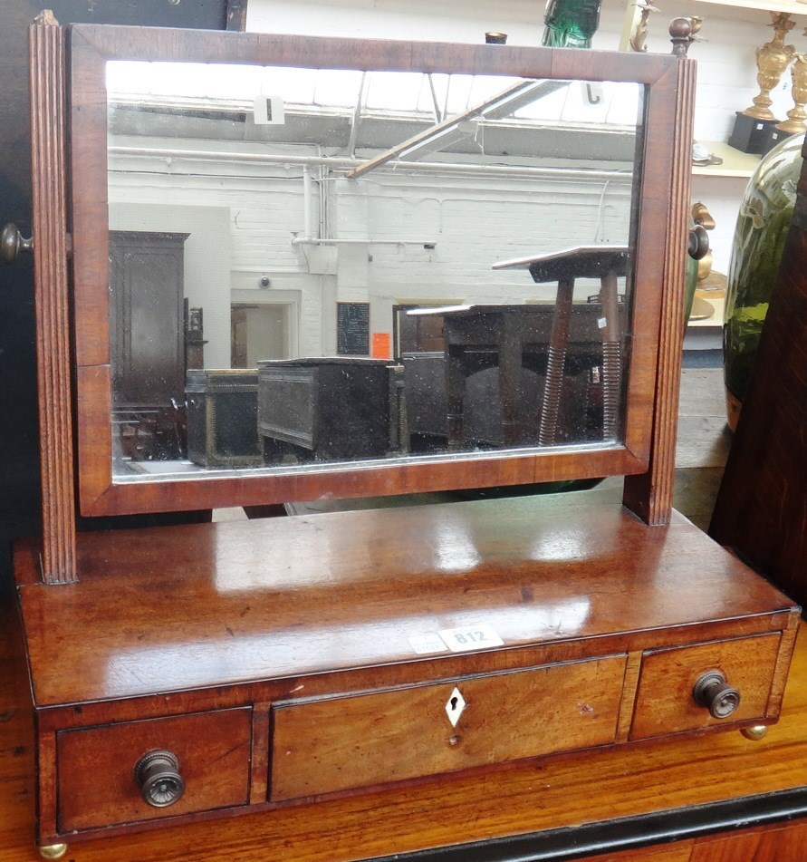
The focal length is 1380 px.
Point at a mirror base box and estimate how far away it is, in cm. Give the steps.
Location: (379, 653)
Edges: (37, 691), (792, 604)
Span in the image = √((792 − 37)² + (691 − 604)²) = 760 px
Physical span ≈ 50.8 cm
Distance from the camera = focal length × physical span ÷ span in the image = 1380 × 50.8 ÷ 760 = 92.2 cm
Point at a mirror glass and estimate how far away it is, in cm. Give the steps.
Location: (364, 264)
Edges: (110, 278), (629, 253)
Span in the image = √((629 − 110)² + (278 − 253)²) = 520 px
Physical span ≈ 37.4 cm
Distance from the camera = focal length × physical span ÷ span in the image = 1380 × 37.4 ÷ 520 = 99.3 cm
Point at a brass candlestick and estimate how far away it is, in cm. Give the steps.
Location: (772, 65)
Edges: (757, 119), (785, 12)
Span in the image = √((785 − 757)² + (119 − 12)²) = 111 px
Physical span ≈ 23.9 cm
Distance from the camera = focal length × physical span ÷ span in the image = 1380 × 23.9 ÷ 111 = 297.1 cm
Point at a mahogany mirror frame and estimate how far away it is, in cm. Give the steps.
Location: (416, 473)
Edges: (76, 265), (683, 269)
Span in the image = √((683 − 76)² + (269 − 265)²) = 607 px
Physical span ≈ 43.5 cm
Distance from the camera = focal length × physical span ÷ span in the image = 1380 × 43.5 ÷ 607 = 98.9 cm
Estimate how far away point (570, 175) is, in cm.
103.4
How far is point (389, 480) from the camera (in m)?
1.023
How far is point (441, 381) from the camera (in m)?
1.037
